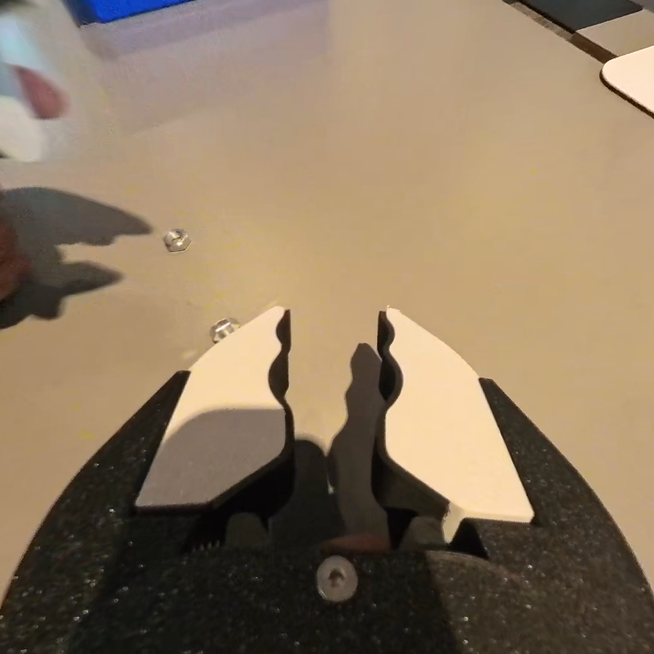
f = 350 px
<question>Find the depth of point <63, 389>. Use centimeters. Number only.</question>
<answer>17.8</answer>
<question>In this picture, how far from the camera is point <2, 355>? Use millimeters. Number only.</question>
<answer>188</answer>
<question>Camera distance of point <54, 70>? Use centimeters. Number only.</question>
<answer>32.3</answer>
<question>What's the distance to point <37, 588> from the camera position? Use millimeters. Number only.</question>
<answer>51</answer>
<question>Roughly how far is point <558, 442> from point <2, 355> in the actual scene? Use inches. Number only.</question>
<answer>11.1</answer>
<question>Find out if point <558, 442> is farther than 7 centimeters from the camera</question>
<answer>yes</answer>
